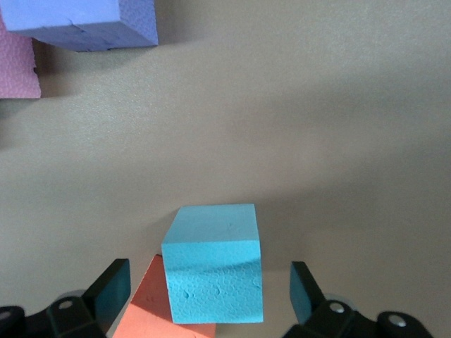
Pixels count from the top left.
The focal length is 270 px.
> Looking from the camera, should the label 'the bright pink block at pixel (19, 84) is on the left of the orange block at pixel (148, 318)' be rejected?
No
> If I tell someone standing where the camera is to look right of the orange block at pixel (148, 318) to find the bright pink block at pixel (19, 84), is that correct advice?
No
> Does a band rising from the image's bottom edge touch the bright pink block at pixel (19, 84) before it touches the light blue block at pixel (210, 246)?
No
